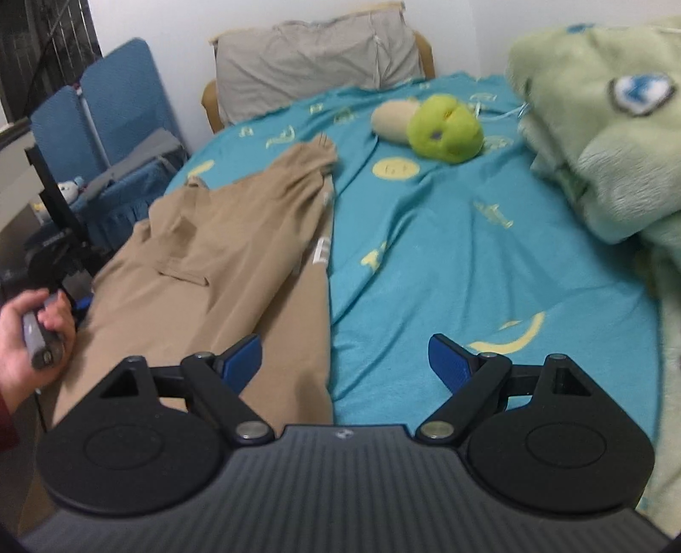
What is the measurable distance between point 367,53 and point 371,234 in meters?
0.813

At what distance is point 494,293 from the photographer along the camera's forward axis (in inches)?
9.16

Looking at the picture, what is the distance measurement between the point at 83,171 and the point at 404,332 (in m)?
1.562

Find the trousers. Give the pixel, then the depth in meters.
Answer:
(221, 260), 0.308 meters

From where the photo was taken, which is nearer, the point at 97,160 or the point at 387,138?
the point at 387,138

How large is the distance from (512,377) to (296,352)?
0.497 feet

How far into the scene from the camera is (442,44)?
986 mm

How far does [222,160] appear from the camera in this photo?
64.9 centimetres

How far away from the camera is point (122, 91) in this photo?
91.7 centimetres

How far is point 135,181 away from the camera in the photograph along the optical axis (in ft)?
2.680

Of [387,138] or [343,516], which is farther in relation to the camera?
[387,138]

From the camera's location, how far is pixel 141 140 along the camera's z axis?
3.468 ft

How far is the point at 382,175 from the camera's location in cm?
41.8

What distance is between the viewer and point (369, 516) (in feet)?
0.112

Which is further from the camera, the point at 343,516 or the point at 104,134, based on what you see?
the point at 104,134

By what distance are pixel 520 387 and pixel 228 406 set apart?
0.283 ft

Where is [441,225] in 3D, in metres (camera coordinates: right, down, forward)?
(0.099, -0.041, 0.316)

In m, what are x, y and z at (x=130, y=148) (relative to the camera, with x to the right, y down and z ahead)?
(-0.923, -0.501, 1.058)
